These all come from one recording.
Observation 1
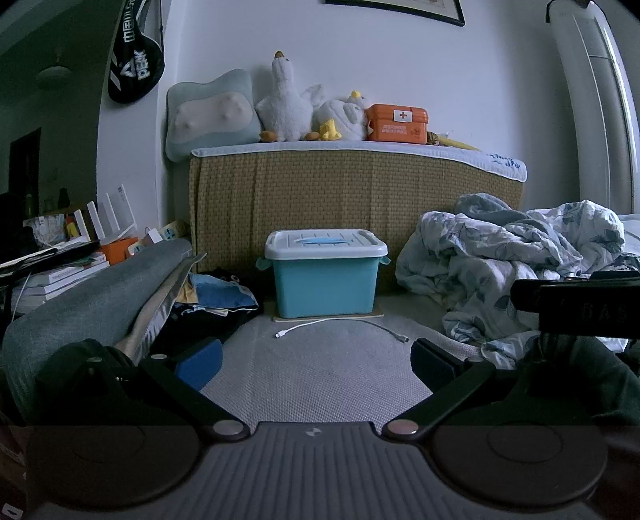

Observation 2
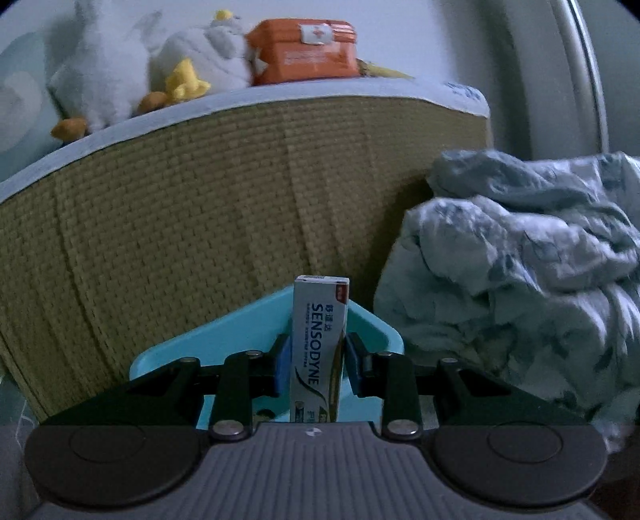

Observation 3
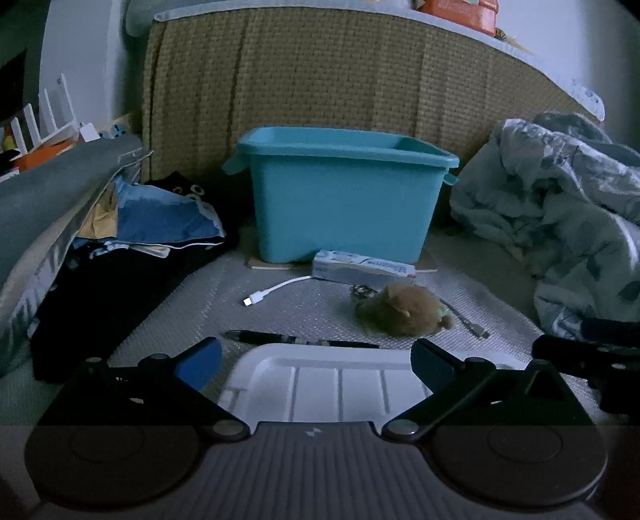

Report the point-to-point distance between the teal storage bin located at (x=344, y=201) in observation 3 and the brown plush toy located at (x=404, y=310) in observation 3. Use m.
0.145 m
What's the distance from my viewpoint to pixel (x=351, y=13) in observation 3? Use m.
0.395 m
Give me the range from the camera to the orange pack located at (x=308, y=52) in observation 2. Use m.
0.412 m
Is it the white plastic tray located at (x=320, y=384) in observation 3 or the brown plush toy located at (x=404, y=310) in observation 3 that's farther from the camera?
the brown plush toy
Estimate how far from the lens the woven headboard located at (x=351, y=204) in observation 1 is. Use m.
0.841 m
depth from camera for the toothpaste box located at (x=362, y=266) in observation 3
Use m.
0.340 m
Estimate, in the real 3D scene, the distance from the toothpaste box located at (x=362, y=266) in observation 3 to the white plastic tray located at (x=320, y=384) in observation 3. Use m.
0.162 m
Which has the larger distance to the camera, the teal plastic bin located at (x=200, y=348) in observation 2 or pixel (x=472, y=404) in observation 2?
the teal plastic bin located at (x=200, y=348) in observation 2
